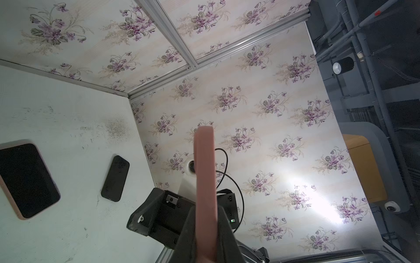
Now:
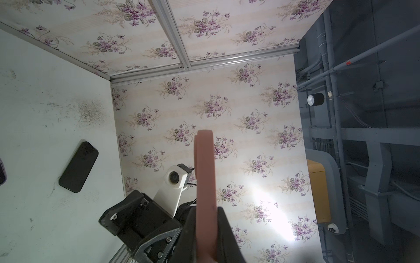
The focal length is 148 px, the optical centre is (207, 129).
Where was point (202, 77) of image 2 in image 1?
[210, 73]
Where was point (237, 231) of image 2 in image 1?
[275, 221]
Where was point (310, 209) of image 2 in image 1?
[356, 187]
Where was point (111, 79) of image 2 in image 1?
[129, 96]
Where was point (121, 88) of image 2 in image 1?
[139, 101]
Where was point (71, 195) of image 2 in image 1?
[113, 204]
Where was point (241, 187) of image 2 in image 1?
[271, 174]
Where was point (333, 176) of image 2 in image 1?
[381, 148]
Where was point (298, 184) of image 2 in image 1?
[336, 161]
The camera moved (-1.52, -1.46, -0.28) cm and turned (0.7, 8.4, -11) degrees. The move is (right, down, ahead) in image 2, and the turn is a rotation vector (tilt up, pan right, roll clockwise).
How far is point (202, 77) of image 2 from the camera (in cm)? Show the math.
In image 1: (210, 73)
Lens distortion: small
With the camera's turn undone = (210, 73) rotated by (-0.7, -8.4, 11) degrees = (199, 74)
Parallax in x = 199 - 202 = -3 px, too small to triangulate
Depth by eye ≈ 78.7 cm
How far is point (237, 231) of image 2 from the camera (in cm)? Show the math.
In image 1: (275, 221)
Lens distortion: small, but non-square pixels can throw off triangulation
Depth by eye ≈ 78.9 cm
